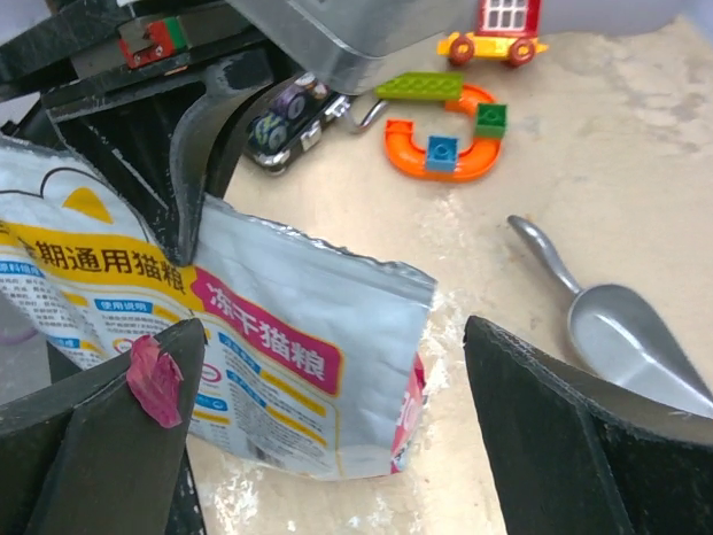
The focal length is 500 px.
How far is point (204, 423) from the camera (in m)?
0.33
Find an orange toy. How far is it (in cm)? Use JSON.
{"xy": [477, 161], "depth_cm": 53.0}
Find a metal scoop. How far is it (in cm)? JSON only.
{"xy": [621, 339], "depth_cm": 44.2}
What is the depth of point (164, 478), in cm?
11.4
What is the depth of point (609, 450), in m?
0.07
